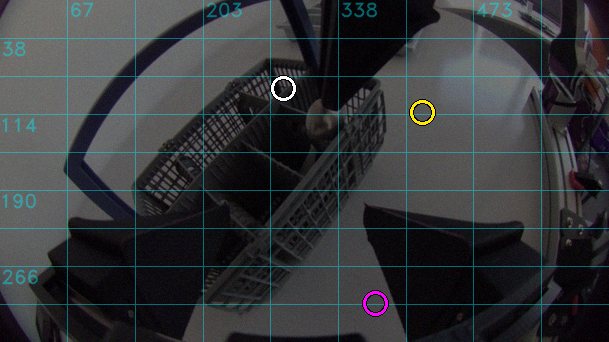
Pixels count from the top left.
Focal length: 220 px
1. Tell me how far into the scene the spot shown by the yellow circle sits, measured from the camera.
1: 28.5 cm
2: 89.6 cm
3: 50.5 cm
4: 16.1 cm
1
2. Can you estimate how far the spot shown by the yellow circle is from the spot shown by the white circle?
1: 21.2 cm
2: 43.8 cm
1
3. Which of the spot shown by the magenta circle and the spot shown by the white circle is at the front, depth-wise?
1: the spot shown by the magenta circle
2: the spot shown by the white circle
1
